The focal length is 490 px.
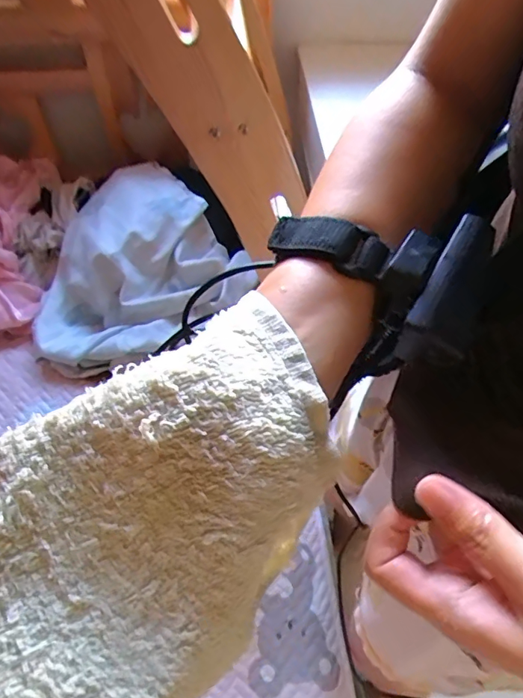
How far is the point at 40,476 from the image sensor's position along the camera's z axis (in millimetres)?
189

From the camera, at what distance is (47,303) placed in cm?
93.4

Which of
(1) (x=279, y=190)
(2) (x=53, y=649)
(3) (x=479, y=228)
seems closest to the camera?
(2) (x=53, y=649)

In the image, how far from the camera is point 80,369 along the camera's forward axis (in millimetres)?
902

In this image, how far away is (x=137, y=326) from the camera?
904 mm

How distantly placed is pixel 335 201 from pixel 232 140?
0.345 meters

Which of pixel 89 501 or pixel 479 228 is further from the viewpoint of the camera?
pixel 479 228

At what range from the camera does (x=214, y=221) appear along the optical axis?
3.116 feet

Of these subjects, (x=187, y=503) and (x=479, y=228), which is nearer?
(x=187, y=503)

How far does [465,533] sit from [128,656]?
0.136 meters

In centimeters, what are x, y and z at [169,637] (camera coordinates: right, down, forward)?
(-3.5, 11.0, 18.1)

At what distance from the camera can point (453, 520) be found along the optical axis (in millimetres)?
190

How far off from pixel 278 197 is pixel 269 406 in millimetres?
481

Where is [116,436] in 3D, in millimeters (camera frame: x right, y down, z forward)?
(-56, 34, 189)

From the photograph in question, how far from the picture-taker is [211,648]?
0.186 metres

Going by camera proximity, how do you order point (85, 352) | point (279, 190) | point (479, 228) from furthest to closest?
point (85, 352), point (279, 190), point (479, 228)

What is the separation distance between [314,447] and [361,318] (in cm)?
6.9

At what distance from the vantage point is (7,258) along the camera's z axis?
3.139 feet

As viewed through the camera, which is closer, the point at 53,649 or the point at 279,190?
the point at 53,649

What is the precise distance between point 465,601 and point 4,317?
983 millimetres

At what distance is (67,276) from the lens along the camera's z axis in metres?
0.923

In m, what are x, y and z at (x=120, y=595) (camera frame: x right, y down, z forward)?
(-0.054, 0.095, 0.184)
